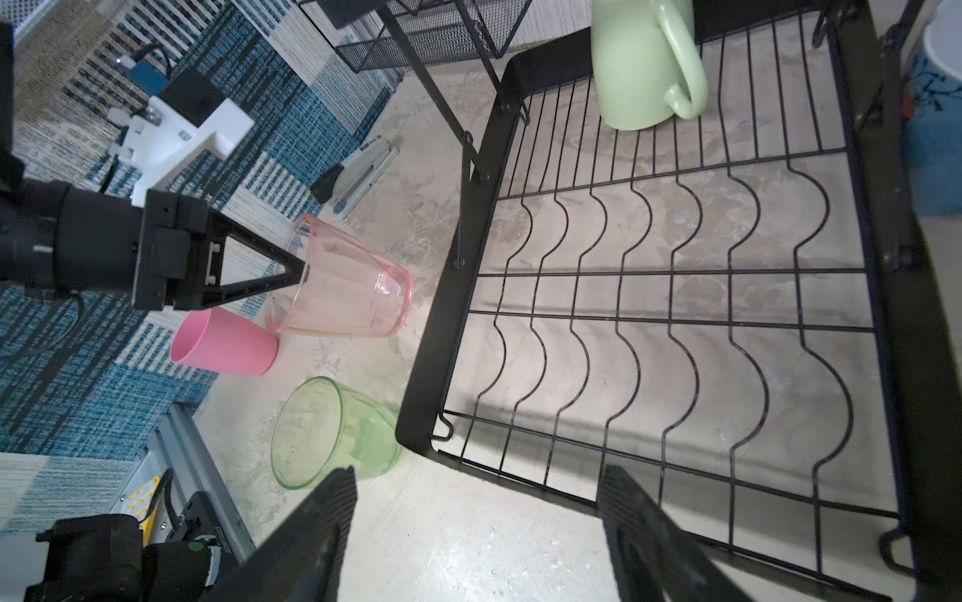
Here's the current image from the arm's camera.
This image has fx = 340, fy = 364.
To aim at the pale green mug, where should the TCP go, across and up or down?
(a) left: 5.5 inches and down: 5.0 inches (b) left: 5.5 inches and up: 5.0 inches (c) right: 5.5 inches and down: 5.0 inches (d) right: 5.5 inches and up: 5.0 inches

d

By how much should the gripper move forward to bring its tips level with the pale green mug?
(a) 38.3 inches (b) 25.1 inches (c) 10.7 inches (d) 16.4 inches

c

